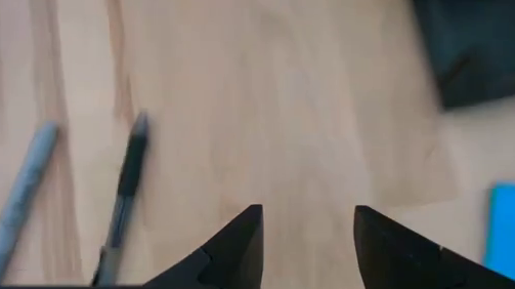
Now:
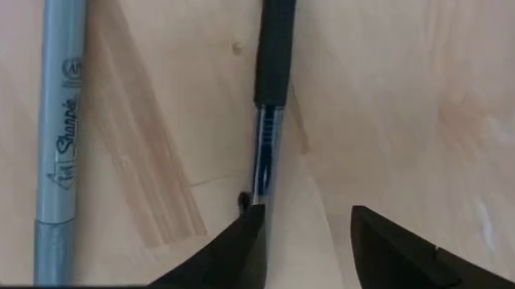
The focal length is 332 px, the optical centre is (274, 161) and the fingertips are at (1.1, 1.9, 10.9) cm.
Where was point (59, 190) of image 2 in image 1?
[7, 232]
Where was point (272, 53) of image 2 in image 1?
[131, 170]
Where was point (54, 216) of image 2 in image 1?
out of view
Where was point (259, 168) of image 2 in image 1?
[115, 229]
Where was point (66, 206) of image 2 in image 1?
[8, 244]
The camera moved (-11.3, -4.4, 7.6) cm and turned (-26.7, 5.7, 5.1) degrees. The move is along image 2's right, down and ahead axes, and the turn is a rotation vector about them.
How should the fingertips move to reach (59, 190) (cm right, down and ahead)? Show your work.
In image 1: (7, 232)
Lens distortion: small
Corrected for the turn = (7, 232) rotated by (26.7, -5.7, -5.1) degrees = (-49, 101)
Shift in x = -49 - 59 = -108 px
Pixels from centre = -49 - 274 = -323 px
Depth = (focal length · move right - pixels from centre · move ahead) / shift = (332 · (-11.3) - (-323) · 7.6) / (-108) = (-3751.6 - (-2454.8)) / (-108) = -1296.8 / (-108) = 12.0 cm
Right of the camera = (x - centre x) · depth / focal length = (59 - 274) · 12.0 / 332 = -7.8 cm
Down from the camera = (y - centre y) · depth / focal length = (190 - 161) · 12.0 / 332 = 1.0 cm
Offset = (right, down, depth) - fingertips = (-7.8, 1.0, 12.0) - (1.1, 1.9, 10.9) = (-8.9, -0.9, 1.1) cm
Would the fingertips close on that exact spot? no
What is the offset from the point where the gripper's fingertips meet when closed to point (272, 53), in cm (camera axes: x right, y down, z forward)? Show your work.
In image 1: (131, 170)
Lens distortion: small
Corrected for the turn = (131, 170) rotated by (26.7, -5.7, -5.1) degrees = (67, 18)
Shift in x = 67 - 272 = -205 px
Pixels from centre = 67 - 274 = -207 px
Depth = (focal length · move right - pixels from centre · move ahead) / shift = (332 · (-11.3) - (-207) · 7.6) / (-205) = (-3751.6 - (-1573.2)) / (-205) = -2178.4 / (-205) = 10.6 cm
Right of the camera = (x - centre x) · depth / focal length = (272 - 274) · 10.6 / 332 = -0.1 cm
Down from the camera = (y - centre y) · depth / focal length = (53 - 161) · 10.6 / 332 = -3.4 cm
Offset = (right, down, depth) - fingertips = (-0.1, -3.4, 10.6) - (1.1, 1.9, 10.9) = (-1.2, -5.3, -0.3) cm
Would the fingertips close on that exact spot? no
